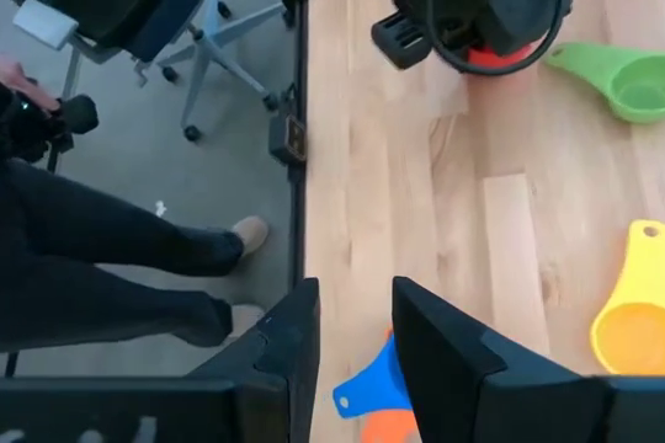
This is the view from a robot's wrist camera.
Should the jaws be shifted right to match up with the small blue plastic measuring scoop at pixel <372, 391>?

yes

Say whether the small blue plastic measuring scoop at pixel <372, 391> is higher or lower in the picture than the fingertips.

lower

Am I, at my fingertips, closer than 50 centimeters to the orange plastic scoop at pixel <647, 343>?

yes

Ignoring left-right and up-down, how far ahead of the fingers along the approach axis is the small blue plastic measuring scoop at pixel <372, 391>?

17.8 centimeters

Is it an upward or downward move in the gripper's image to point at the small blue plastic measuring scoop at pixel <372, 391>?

down

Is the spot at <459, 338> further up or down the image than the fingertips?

down

